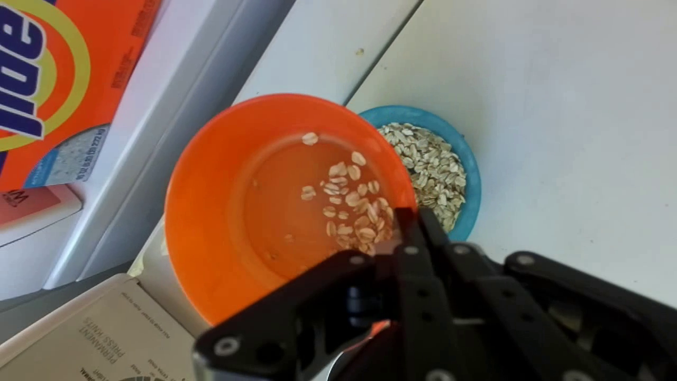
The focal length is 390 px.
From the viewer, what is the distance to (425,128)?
11.52 inches

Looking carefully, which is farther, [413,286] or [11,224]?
[11,224]

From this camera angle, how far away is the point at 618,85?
26.9cm

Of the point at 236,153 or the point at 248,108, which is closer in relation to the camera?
the point at 248,108

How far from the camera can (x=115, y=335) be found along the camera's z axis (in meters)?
0.348

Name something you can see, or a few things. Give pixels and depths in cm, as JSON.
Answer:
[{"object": "orange bowl", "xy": [207, 211], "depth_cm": 19.9}]

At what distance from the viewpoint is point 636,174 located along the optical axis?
272 millimetres

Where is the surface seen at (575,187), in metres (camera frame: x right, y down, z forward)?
(0.171, -0.004, 0.284)

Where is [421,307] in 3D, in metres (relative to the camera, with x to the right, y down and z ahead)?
(0.019, 0.027, 0.092)

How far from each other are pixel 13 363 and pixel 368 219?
1.039 ft

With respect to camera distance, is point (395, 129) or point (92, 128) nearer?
point (395, 129)

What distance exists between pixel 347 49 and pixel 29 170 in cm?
30.3

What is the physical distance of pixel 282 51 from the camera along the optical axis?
0.333 metres

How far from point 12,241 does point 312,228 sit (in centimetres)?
35.7

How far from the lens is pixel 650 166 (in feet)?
0.883

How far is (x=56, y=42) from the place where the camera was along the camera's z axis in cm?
30.2

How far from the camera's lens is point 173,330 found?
373mm

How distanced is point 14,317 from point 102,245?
0.158 metres
